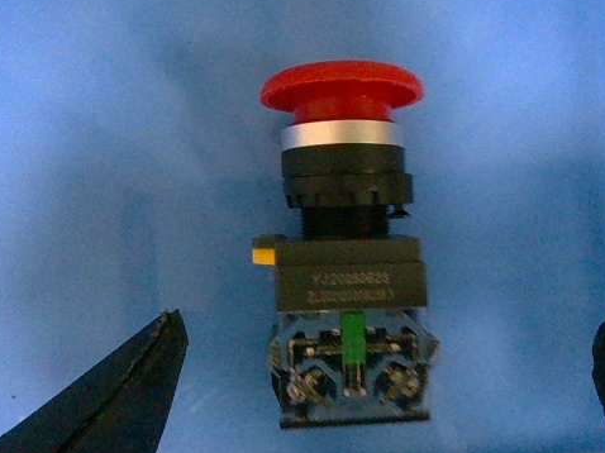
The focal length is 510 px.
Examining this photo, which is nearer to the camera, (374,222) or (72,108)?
(374,222)

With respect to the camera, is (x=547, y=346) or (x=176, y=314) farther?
(x=547, y=346)

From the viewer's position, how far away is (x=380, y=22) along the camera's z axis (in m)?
0.145

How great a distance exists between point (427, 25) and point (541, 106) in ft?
0.135

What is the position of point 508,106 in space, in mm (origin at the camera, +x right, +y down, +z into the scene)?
(60, -35, 143)

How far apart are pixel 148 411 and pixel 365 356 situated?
45mm

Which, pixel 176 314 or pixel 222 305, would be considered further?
pixel 222 305

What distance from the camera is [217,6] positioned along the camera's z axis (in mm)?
145

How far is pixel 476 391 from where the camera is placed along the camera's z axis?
0.140 metres

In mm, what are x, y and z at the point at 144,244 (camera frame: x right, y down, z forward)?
(-43, 5, 142)

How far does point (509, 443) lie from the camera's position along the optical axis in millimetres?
138

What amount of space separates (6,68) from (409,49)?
0.369ft

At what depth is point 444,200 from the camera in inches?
5.59

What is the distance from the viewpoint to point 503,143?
5.64 inches

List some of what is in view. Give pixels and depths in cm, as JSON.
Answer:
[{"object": "button", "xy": [346, 267], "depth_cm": 11.0}]

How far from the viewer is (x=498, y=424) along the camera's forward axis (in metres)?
0.139

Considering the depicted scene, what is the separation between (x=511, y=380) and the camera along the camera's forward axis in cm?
14.0

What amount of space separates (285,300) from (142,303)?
5.0 centimetres
